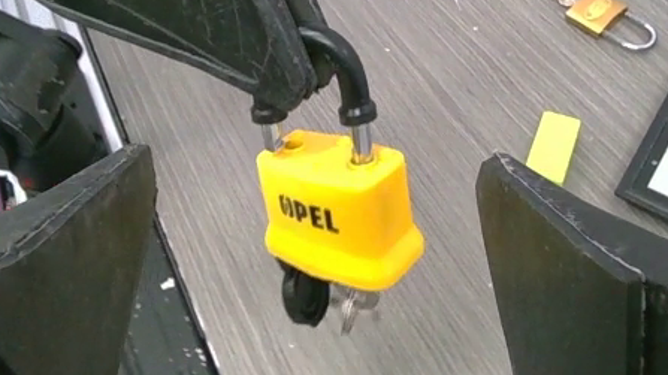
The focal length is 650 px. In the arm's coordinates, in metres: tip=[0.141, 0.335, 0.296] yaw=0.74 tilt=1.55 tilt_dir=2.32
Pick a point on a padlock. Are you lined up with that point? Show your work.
Padlock: at (344, 233)
Going straight down, the gripper lands at: (340, 234)
Error right in the image ≈ 0.001 m
Error up in the image ≈ 0.001 m
Image right, in the arm's axes = (cos(yaw), sin(yaw)) = (cos(0.74), sin(0.74)) = (0.738, 0.674)
Image up, in the arm's axes = (-sin(yaw), cos(yaw)) = (-0.674, 0.738)
Move = error right * image right + error up * image up = 0.001 * (0.738, 0.674) + 0.001 * (-0.674, 0.738) = (0.000, 0.001) m
New position = tip + move = (0.141, 0.335) + (0.000, 0.001) = (0.141, 0.336) m
Length of the move = sqrt(0.000^2 + 0.001^2) = 0.001 m
Lined up (within 0.02 m)? 0.001 < 0.02, so yes
